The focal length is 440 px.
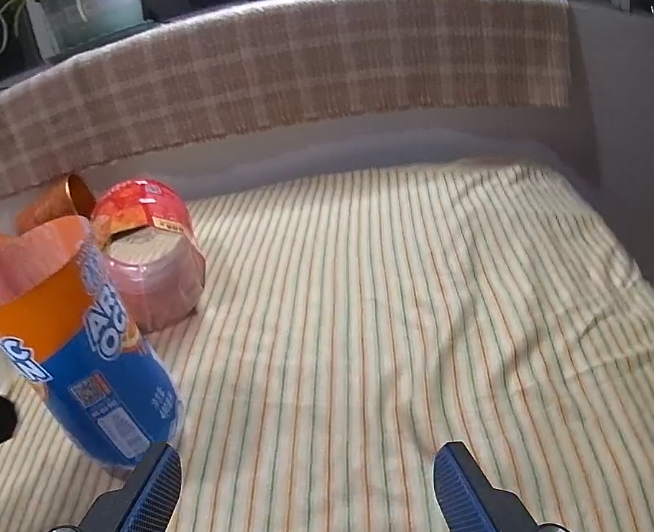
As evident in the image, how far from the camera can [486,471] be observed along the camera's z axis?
18.0 cm

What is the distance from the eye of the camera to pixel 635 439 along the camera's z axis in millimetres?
174

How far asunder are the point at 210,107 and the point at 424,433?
0.377 meters

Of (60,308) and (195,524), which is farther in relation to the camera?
(195,524)

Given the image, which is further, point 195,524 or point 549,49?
point 549,49

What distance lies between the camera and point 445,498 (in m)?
0.100

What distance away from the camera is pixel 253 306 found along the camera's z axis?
30.5 centimetres

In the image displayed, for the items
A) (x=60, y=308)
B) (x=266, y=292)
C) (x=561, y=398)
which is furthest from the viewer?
(x=266, y=292)

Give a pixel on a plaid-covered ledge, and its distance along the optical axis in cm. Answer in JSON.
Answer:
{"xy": [244, 77], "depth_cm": 41.6}

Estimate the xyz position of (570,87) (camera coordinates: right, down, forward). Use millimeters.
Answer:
(263, -204, 404)

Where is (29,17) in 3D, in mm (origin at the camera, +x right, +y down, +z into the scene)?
(-783, -723, 868)

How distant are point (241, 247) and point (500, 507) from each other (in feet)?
1.051

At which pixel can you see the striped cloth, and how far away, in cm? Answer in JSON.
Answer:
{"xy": [423, 322], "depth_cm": 26.7}

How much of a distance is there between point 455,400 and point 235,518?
0.126 m

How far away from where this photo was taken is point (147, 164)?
0.468 meters

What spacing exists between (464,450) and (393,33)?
40.6 centimetres

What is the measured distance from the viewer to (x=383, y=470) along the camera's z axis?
7.53 inches

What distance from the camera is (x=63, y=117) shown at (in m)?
0.419

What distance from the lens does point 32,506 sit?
7.22 inches
